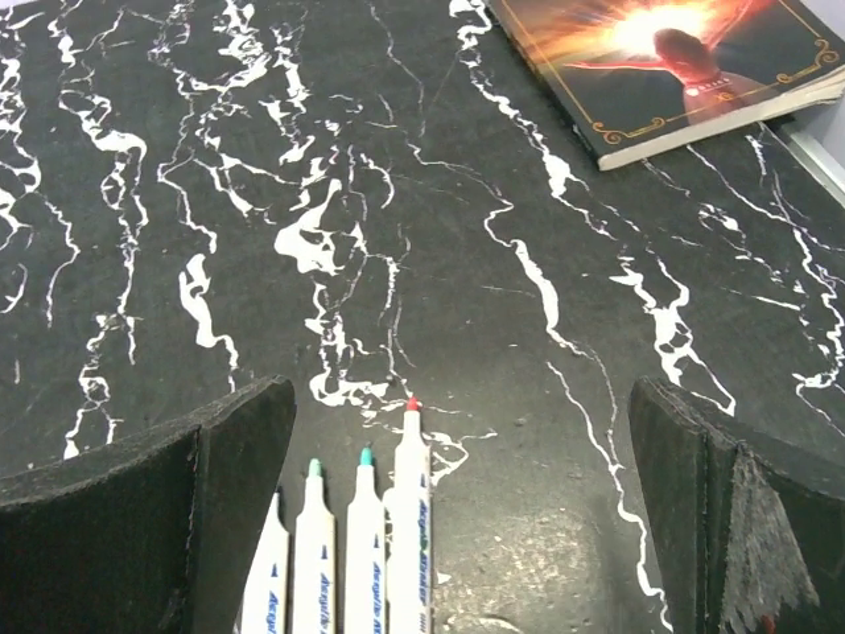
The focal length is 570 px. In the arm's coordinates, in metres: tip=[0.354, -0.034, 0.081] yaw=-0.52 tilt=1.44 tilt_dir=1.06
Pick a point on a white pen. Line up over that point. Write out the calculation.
White pen: at (314, 554)
Going straight down, the gripper lands at: (479, 471)
Gap right in the picture ≈ -0.055 m
Gap up in the picture ≈ -0.028 m
Picture right, in the arm's axes = (cos(yaw), sin(yaw)) = (cos(-0.52), sin(-0.52)) = (0.868, -0.497)
Picture up, in the arm's axes = (-sin(yaw), cos(yaw)) = (0.497, 0.868)
Move = gap right × picture right + gap up × picture up = -0.055 × (0.868, -0.497) + (-0.028) × (0.497, 0.868) = (-0.062, 0.003) m
Goal = tip + move = (0.354, -0.034) + (-0.062, 0.003) = (0.292, -0.031) m
Distance to move = √((-0.062)² + 0.003²) = 0.062 m
Lined up before moving (within 0.02 m)? 0.062 ≥ 0.02, so no
